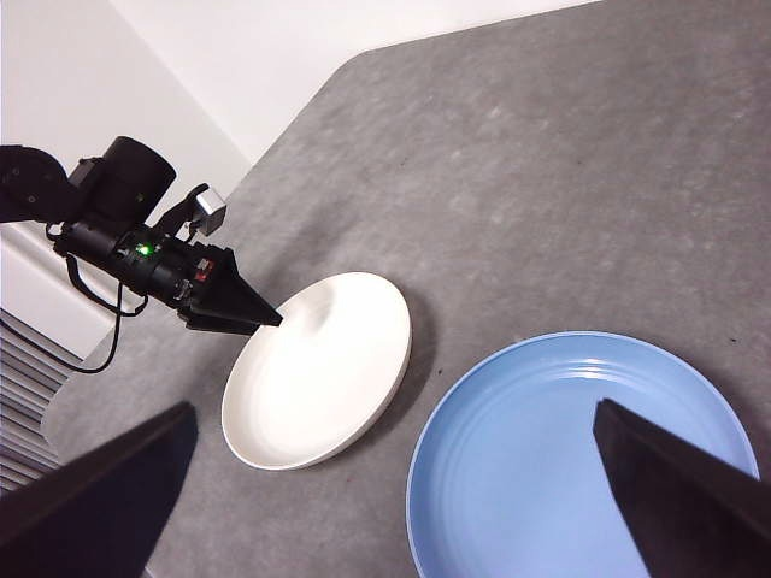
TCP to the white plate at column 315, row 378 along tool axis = 32.7 centimeters
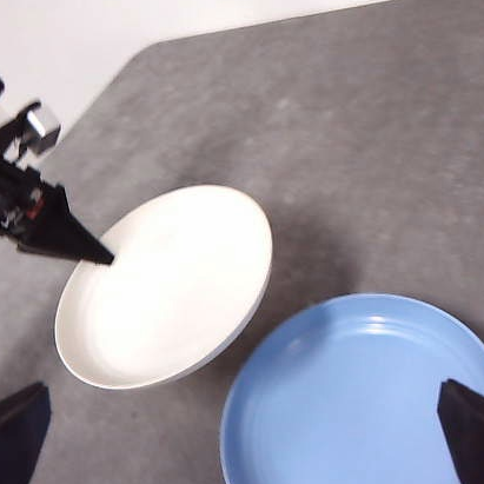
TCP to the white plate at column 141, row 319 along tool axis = 28.3 centimeters
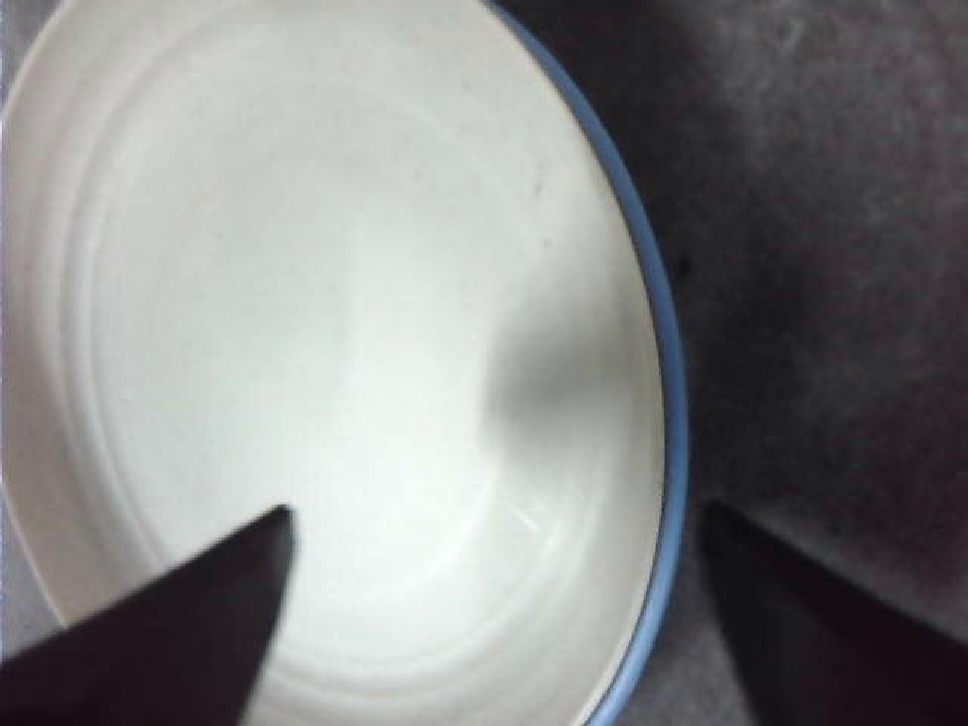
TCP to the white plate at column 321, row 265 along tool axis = 6.8 centimeters
